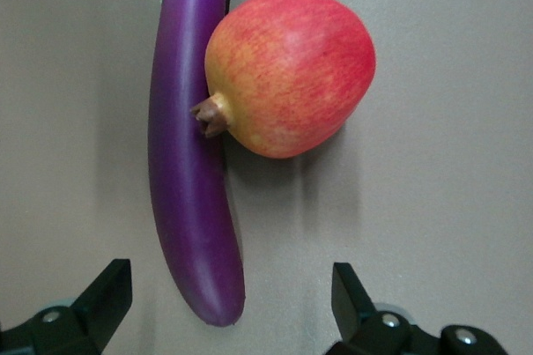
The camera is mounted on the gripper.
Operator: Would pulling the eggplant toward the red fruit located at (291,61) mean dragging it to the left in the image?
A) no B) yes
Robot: A) no
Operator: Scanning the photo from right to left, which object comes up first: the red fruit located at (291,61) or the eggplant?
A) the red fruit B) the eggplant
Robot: A) the red fruit
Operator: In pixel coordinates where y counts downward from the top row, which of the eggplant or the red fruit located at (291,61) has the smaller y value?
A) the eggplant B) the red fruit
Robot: B) the red fruit
